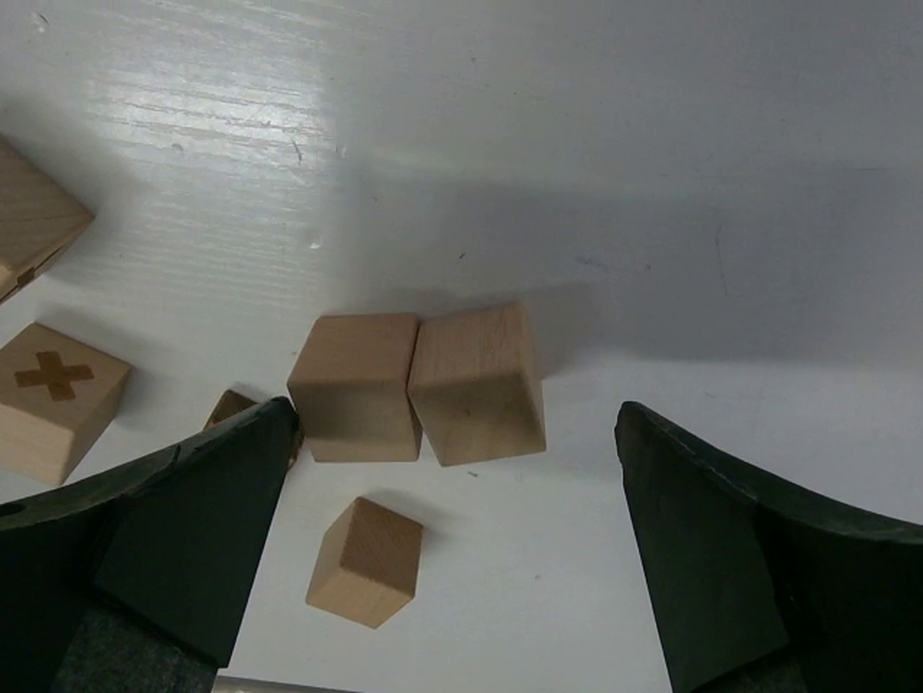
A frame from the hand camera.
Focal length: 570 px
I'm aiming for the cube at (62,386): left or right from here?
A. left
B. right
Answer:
A
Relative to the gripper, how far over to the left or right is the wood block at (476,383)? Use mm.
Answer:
6 mm to the right
